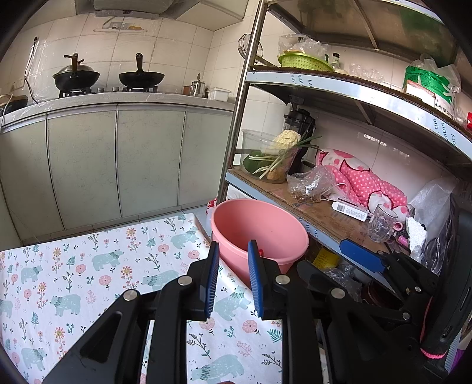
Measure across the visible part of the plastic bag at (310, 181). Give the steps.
Actual size: about 10.2 cm
Opposite edges: (307, 171), (316, 202)
Apparent size = sqrt((316 - 307)^2 + (202 - 171)^2) = 32 px
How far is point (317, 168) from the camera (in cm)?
50.9
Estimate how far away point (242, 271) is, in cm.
33.3
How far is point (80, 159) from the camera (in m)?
0.648
